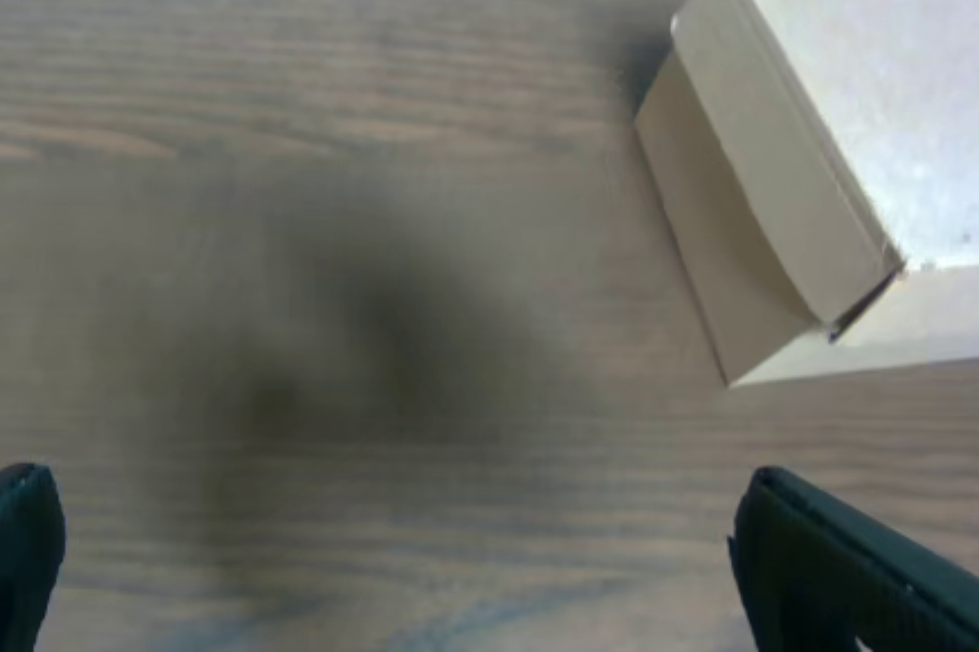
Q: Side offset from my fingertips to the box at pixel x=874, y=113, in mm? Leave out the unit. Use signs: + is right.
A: 146
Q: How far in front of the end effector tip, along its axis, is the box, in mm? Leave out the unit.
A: 145
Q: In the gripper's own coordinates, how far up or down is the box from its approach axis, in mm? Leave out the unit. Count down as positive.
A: -12
